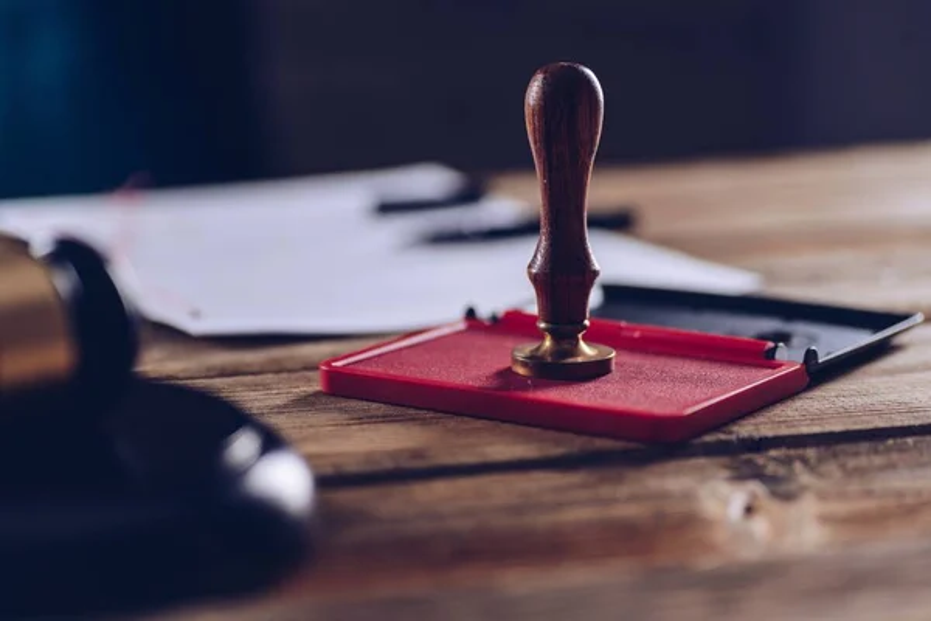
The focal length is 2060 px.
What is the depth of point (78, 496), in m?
0.390
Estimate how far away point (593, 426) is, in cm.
46.3
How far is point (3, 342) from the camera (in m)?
0.415
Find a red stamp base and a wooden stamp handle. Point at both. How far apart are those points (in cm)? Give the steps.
Red stamp base: at (605, 404), depth: about 46.5 cm
Wooden stamp handle: at (562, 187), depth: about 48.8 cm
Difference in the image plane: about 5.1 cm
Depth difference = 48.8 - 46.5 = 2.3 cm
Total distance = sqrt(difference in the image plane^2 + depth difference^2) = sqrt(5.1^2 + 2.3^2) = 5.6 cm
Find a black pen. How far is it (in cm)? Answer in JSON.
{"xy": [531, 227], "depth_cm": 79.3}
